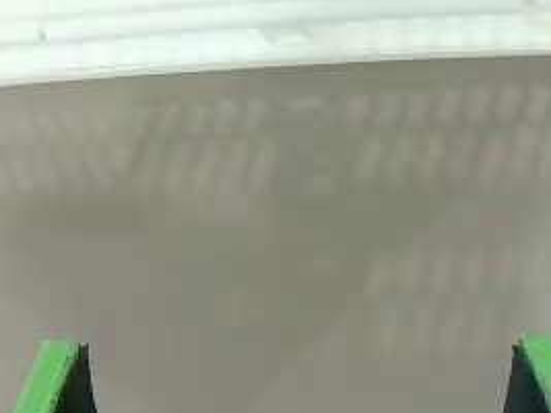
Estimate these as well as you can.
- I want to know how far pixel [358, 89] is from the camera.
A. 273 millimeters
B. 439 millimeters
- A
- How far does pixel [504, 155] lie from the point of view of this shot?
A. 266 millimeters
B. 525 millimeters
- A
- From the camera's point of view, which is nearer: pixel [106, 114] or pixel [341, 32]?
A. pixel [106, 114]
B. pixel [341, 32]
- B
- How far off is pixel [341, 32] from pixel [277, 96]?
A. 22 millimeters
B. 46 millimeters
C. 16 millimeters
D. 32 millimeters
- B
